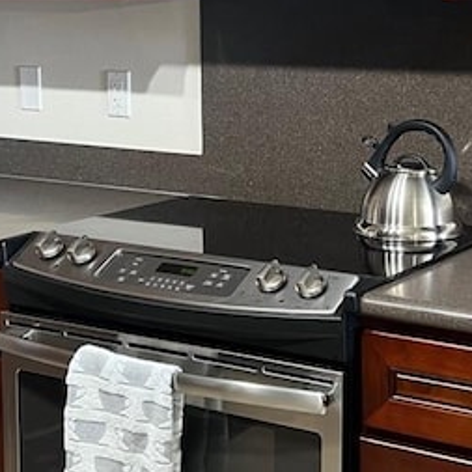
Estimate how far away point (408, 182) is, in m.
2.33
